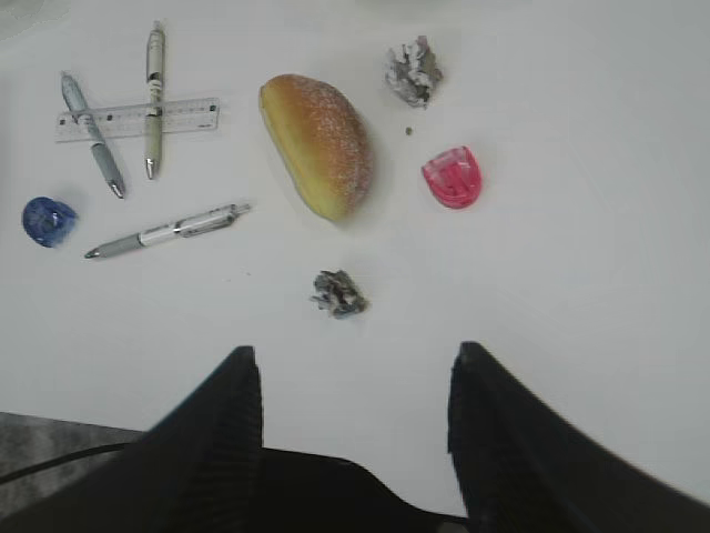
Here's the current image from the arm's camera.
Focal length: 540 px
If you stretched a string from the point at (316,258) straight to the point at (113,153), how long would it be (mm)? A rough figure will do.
approx 216mm
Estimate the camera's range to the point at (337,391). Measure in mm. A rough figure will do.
It's roughly 383mm from the lens.
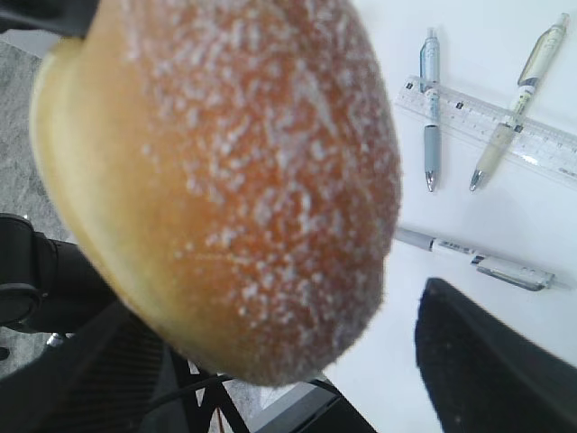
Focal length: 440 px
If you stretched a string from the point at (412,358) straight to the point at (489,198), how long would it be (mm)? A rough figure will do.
approx 139mm
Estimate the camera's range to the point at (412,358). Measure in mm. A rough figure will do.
It's roughly 350mm from the lens.
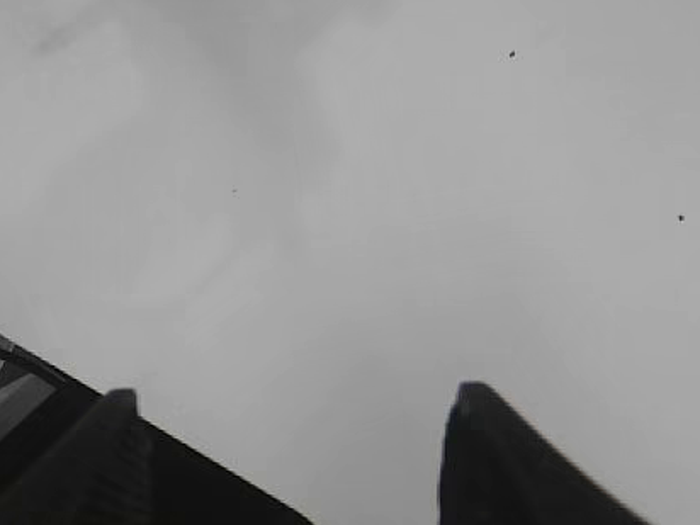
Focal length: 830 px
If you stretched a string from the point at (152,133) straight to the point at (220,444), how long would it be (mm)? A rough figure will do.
approx 154mm
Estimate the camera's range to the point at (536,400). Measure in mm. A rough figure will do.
It's roughly 378mm from the lens.
